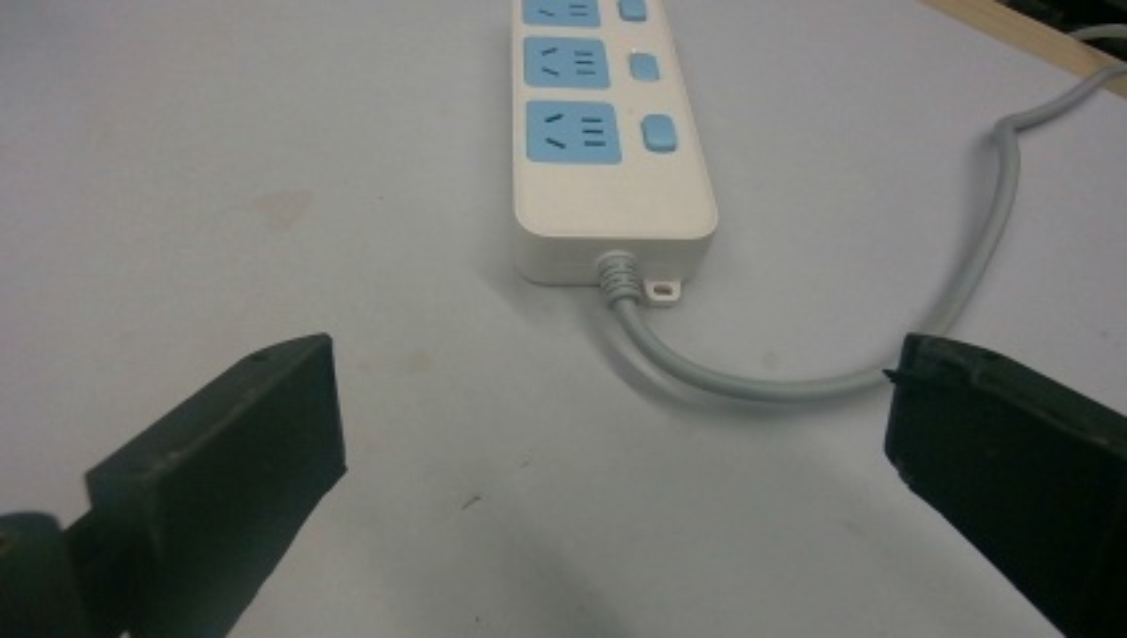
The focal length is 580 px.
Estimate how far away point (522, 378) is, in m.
0.192
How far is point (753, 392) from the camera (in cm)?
18.2
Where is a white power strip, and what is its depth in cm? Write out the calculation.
Position in the image: (612, 190)
Endpoints: (514, 152), (700, 152)
Span in the image = 700 - 514 = 186 px
Actual span: about 6.9 cm
Distance from the camera = focal length * actual span / span in the image = 580 * 6.9 / 186 = 21.5 cm
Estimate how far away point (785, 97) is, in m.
0.283
